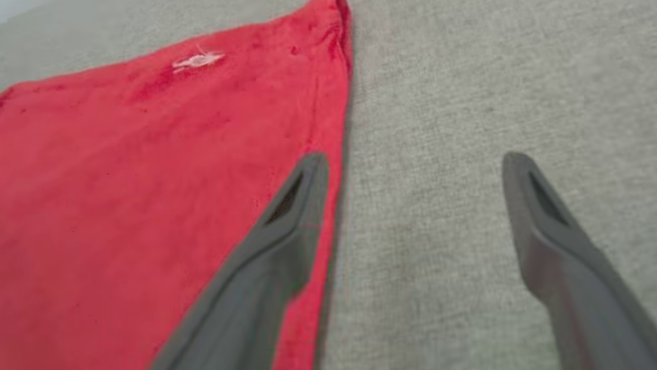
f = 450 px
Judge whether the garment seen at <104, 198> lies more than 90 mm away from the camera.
Yes

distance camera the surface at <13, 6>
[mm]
Approx. 612 mm

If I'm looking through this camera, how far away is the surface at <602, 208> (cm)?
Approx. 12.1 cm

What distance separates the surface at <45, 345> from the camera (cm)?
Approx. 17.6 cm

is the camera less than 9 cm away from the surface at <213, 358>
Yes

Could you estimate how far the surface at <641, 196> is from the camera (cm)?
Approx. 11.8 cm

